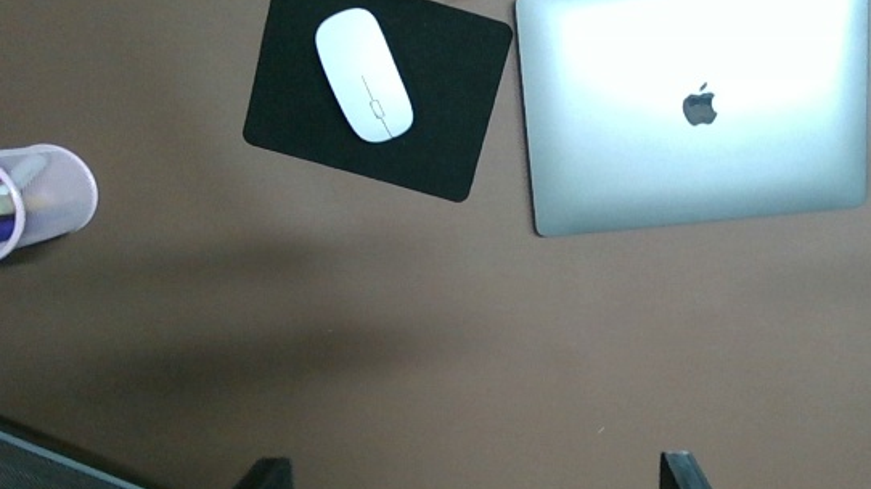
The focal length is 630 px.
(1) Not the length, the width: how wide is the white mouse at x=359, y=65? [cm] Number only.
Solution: 5.5
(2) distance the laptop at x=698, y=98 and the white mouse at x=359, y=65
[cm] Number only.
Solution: 29.2
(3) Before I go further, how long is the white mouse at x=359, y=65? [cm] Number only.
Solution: 11.2
